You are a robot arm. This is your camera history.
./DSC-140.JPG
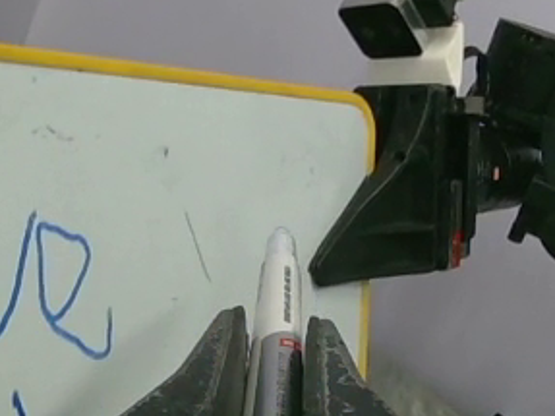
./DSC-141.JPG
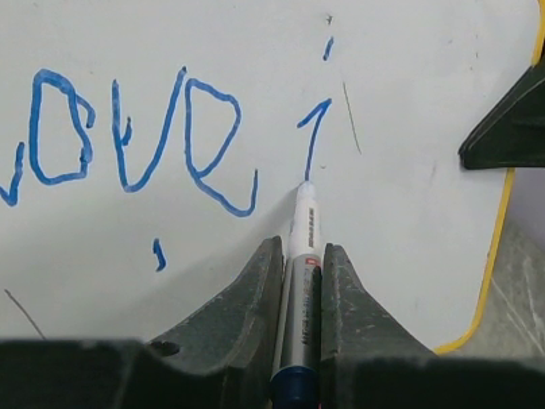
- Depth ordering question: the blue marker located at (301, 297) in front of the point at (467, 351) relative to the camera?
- Yes
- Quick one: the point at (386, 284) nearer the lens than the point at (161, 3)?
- No
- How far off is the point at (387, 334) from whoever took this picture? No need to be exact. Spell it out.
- Eight centimetres
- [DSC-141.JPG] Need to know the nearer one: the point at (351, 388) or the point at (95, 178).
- The point at (351, 388)
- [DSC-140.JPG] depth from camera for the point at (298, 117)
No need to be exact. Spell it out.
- Thirty-six centimetres
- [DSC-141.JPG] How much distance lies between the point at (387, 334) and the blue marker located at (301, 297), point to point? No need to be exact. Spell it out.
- Four centimetres
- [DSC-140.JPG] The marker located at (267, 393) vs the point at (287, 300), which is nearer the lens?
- The marker located at (267, 393)
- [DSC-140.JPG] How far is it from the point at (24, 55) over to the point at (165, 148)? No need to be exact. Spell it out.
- Seven centimetres
